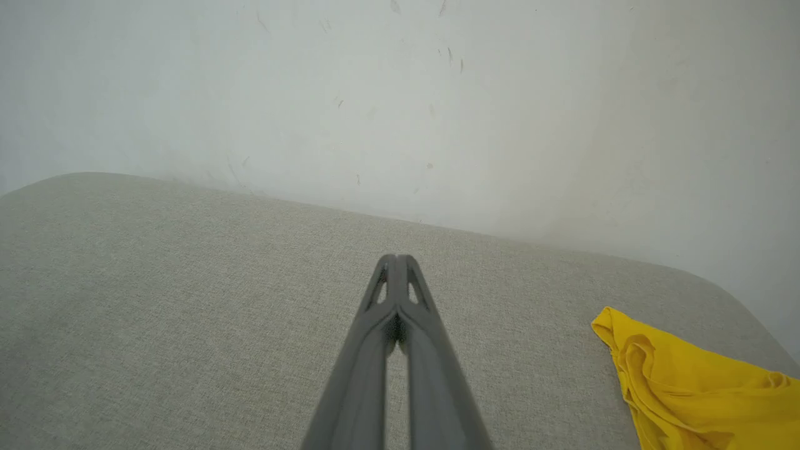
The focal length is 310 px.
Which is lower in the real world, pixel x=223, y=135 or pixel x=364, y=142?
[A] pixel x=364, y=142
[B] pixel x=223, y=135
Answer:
B
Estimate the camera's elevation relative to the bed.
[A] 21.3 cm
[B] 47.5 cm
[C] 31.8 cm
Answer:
A
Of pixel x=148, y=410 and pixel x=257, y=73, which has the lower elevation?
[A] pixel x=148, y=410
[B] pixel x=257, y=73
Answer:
A
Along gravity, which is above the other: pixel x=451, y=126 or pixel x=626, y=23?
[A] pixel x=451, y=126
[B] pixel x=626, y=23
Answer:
B
